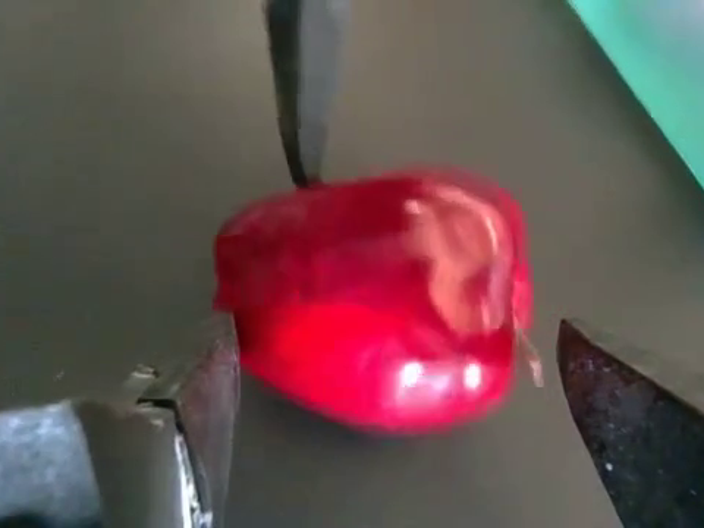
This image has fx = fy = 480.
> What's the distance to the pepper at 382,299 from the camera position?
11 centimeters.
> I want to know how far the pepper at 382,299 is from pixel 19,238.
14 centimeters.
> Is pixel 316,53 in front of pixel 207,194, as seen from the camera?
Yes.
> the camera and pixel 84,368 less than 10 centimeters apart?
No.
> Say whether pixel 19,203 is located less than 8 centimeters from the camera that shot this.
No.
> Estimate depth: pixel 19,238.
18 centimeters.
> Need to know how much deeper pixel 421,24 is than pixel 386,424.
12 centimeters.
